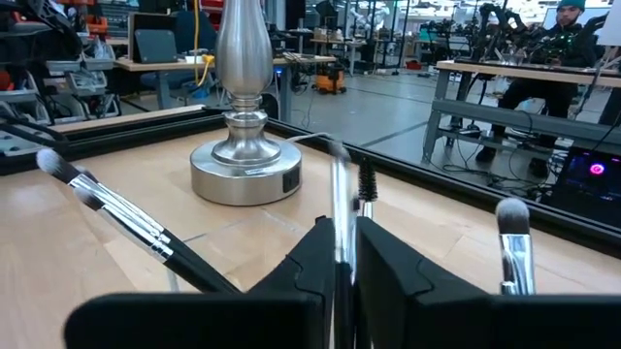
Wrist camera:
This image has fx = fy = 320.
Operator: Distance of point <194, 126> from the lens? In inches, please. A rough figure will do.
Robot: 20 inches
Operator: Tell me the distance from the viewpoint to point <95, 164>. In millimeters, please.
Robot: 393 millimeters
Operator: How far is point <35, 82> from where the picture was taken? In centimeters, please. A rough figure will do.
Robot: 154 centimeters
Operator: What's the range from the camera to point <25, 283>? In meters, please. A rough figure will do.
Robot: 0.22 meters
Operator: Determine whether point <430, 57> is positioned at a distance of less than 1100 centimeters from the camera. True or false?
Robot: true
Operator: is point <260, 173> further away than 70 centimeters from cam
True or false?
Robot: false
